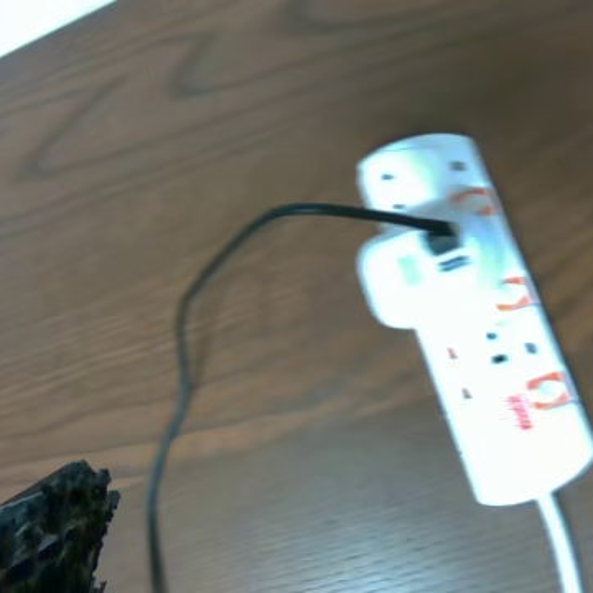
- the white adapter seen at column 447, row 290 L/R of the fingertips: right
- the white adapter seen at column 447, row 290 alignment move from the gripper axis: right: 1.9 inches, down: 1.5 inches
